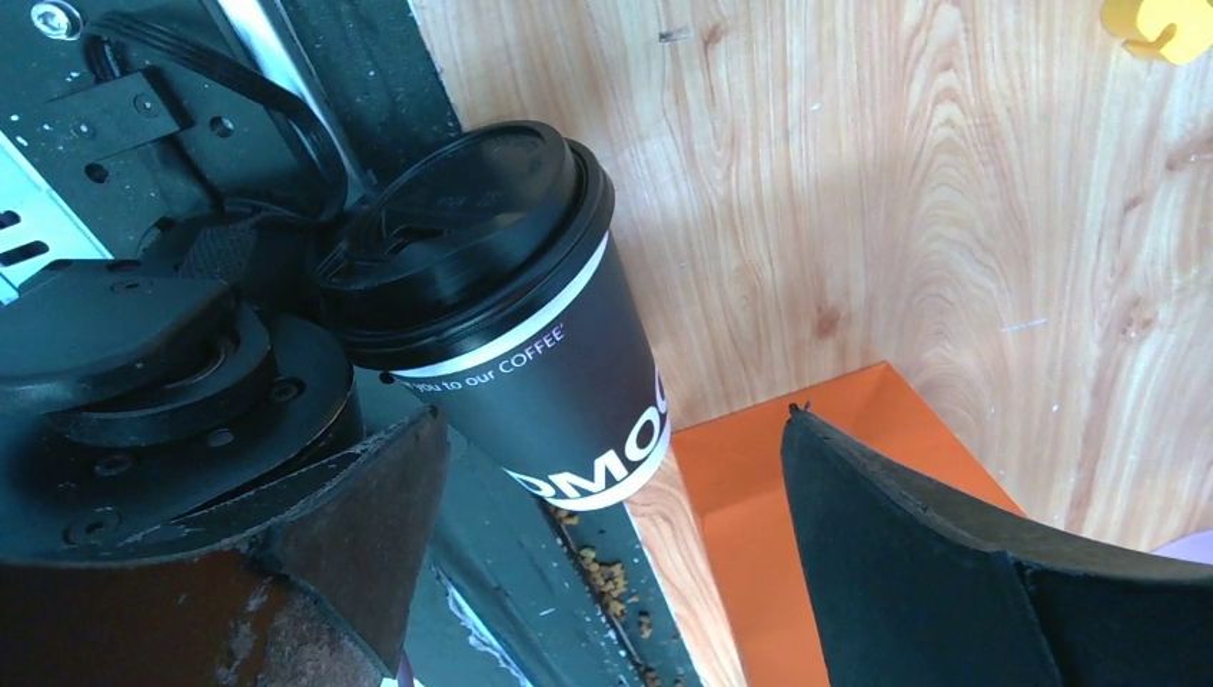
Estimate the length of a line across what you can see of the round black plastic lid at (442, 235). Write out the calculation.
Physical span ~ 7.3 cm
Edge pixels: (338, 316), (565, 141)
Span in pixels = sqrt((565 - 338)**2 + (316 - 141)**2) = 287 px
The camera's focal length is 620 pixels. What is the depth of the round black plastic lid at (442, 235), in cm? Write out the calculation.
Depth = focal length * physical span / span in pixels = 620 * 7.3 / 287 = 15.8 cm
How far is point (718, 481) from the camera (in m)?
0.262
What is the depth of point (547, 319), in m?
0.158
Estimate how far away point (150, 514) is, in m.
0.091
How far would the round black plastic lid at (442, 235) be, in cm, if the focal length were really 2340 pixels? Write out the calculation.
Depth = focal length * physical span / span in pixels = 2340 * 7.3 / 287 = 59.5 cm
